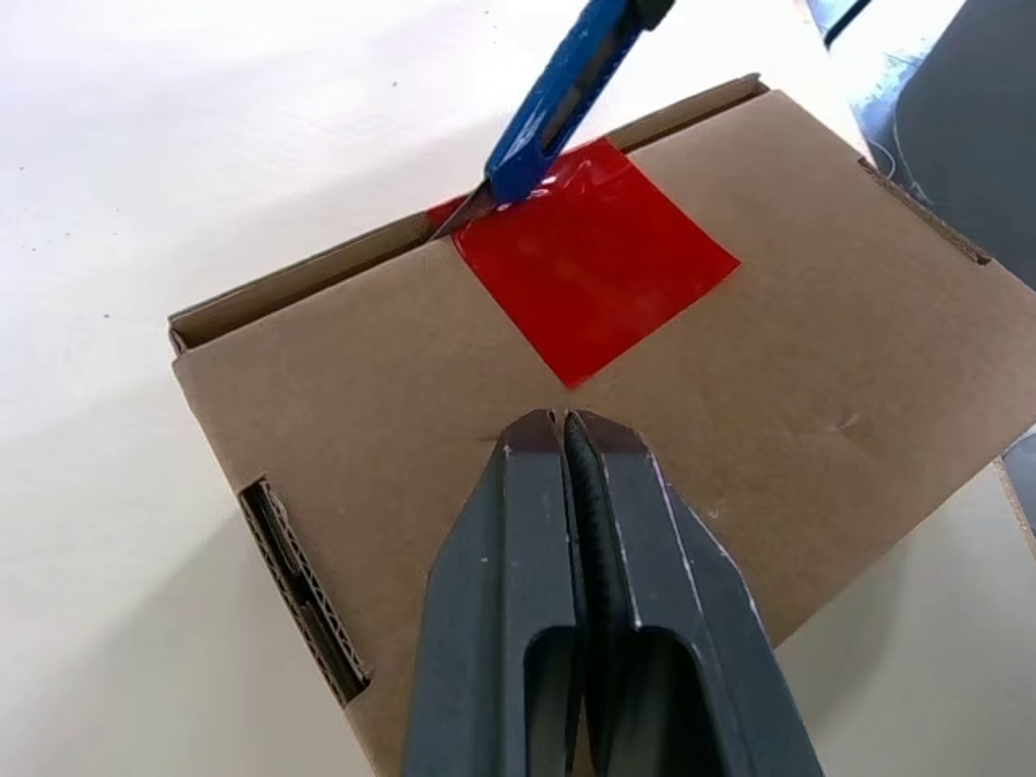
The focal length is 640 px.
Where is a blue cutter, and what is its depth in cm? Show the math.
Pixel: (609, 25)
Endpoints: (524, 99), (570, 133)
Apparent span = √((570 - 524)² + (133 - 99)²) = 57 px
True span ≈ 1.2 cm
Distance = focal length · true span / apparent span = 640 · 1.2 / 57 = 13.5 cm
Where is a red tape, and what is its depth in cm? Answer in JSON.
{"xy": [591, 263], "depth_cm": 13.0}
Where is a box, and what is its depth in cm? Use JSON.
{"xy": [850, 376], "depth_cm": 11.9}
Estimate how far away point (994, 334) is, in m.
0.13
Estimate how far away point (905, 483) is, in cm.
10.9
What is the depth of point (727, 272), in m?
0.13
